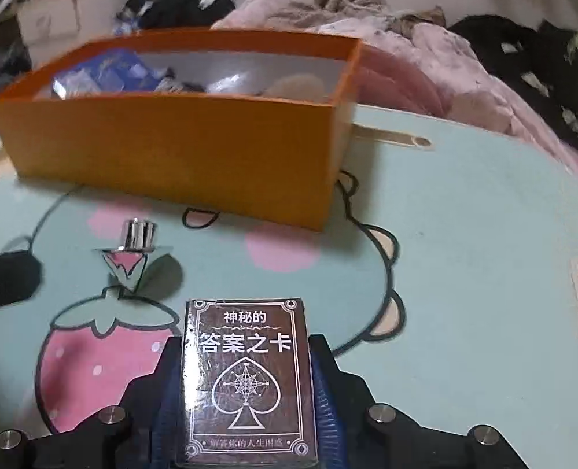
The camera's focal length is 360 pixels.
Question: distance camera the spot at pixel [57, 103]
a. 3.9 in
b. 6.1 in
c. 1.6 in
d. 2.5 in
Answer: b. 6.1 in

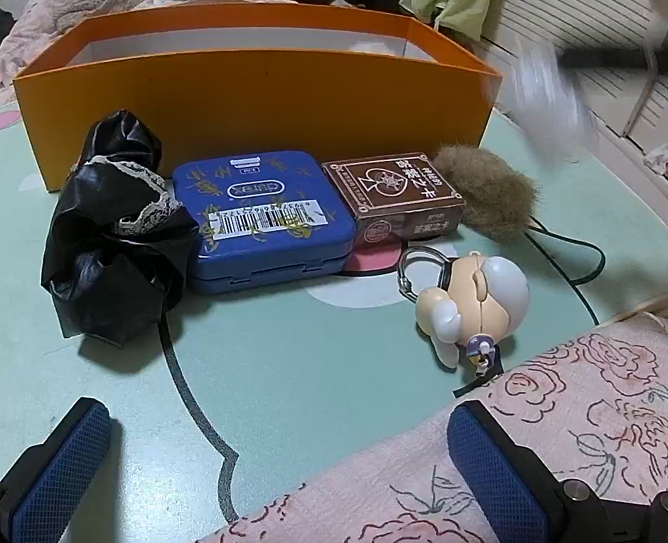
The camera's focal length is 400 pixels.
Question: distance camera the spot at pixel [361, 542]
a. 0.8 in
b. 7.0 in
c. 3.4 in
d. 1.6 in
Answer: c. 3.4 in

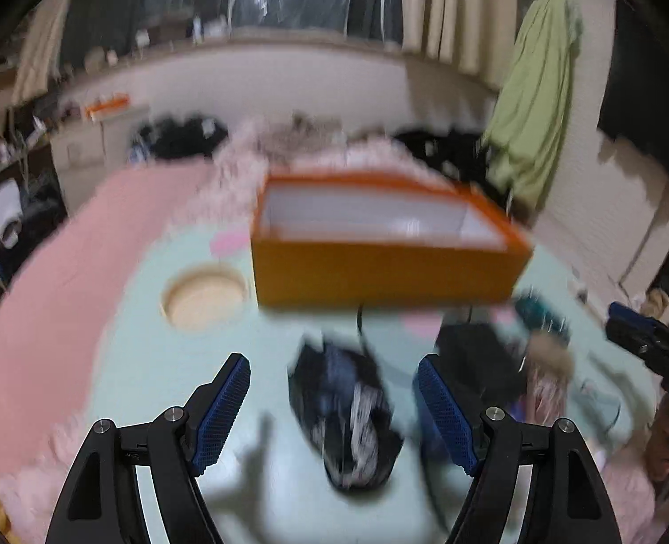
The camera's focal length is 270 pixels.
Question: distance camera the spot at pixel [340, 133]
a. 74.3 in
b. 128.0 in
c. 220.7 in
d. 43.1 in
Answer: d. 43.1 in

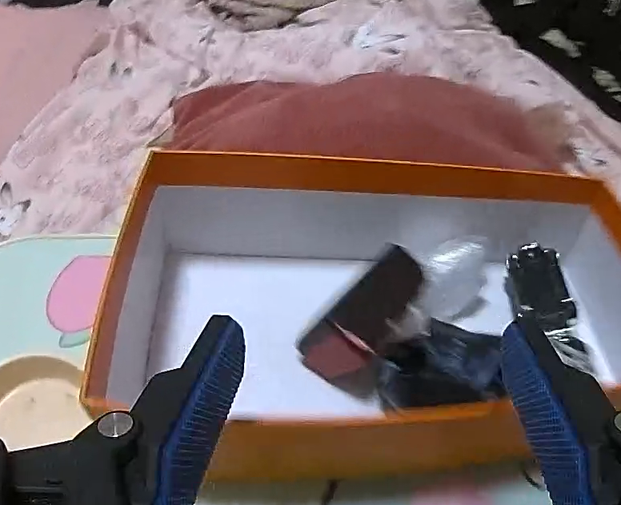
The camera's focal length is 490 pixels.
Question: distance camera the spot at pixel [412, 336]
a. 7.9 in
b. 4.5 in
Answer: a. 7.9 in

